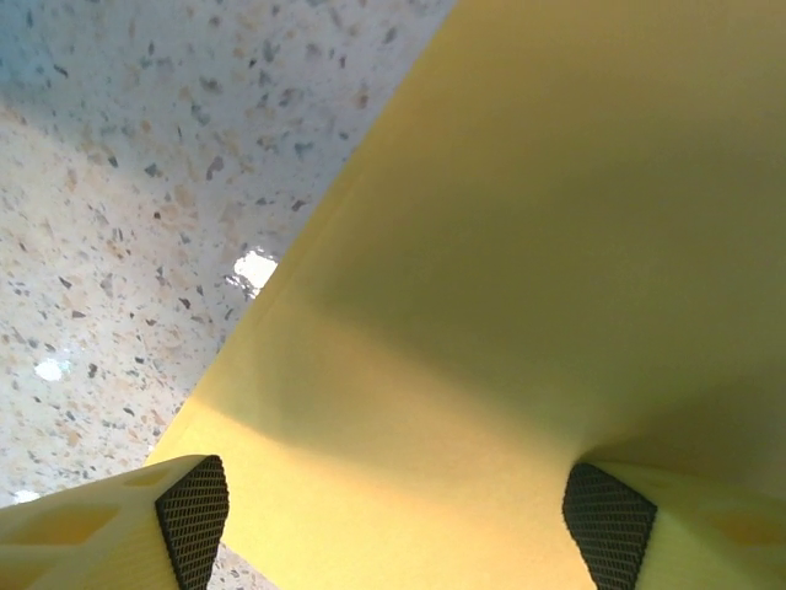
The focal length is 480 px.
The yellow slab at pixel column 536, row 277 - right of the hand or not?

yep

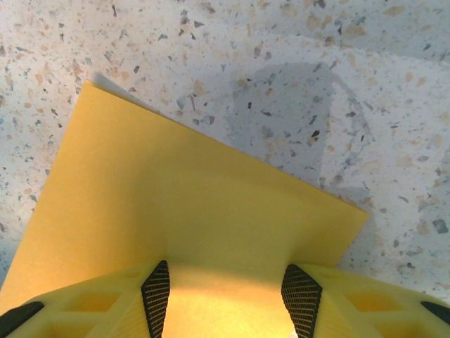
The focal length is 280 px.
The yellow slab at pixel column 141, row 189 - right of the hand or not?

nope

